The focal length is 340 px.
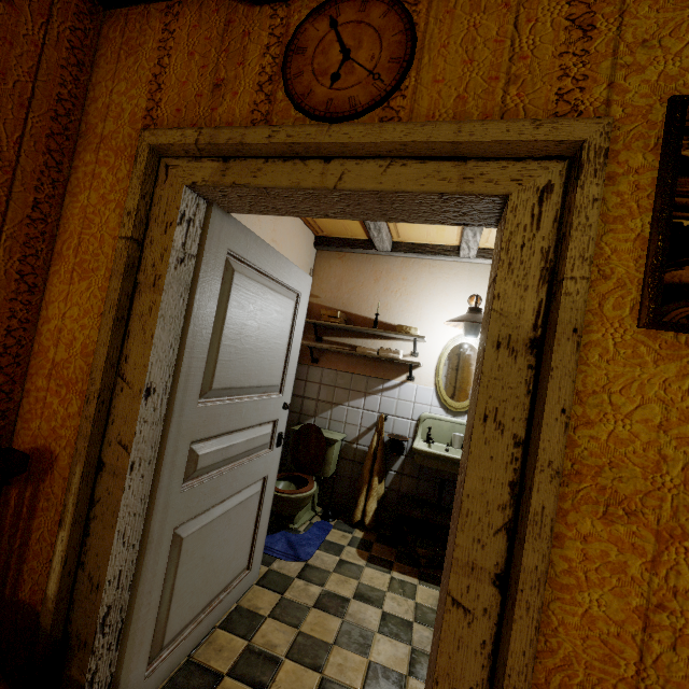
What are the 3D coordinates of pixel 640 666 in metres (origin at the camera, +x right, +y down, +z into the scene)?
(0.68, 0.75, 0.80)

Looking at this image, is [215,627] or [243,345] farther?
[215,627]

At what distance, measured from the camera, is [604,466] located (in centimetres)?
85

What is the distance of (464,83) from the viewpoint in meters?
1.03

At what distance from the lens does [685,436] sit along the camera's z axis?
32.0 inches

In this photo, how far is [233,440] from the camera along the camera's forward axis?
1796mm

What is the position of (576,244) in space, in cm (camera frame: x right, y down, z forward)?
(58, -25, 87)

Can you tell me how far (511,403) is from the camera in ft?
2.98

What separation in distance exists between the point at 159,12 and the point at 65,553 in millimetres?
2093

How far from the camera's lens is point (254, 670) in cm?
171

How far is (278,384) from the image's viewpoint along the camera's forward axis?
218cm

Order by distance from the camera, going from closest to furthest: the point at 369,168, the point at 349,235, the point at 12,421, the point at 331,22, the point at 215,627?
the point at 369,168, the point at 331,22, the point at 12,421, the point at 215,627, the point at 349,235

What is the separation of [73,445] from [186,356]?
0.52 m

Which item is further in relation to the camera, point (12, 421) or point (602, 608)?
point (12, 421)

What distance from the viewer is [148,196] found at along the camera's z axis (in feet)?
4.23

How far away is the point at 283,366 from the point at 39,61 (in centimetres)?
172

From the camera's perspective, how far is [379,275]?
12.4 feet

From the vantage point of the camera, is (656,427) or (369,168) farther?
(369,168)

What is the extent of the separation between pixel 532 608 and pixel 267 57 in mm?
1850

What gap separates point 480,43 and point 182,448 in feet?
5.76

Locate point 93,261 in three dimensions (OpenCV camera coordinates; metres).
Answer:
(-1.00, -0.33, 1.36)

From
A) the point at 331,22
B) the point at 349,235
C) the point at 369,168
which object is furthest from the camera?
the point at 349,235

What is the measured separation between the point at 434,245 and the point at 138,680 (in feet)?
12.0
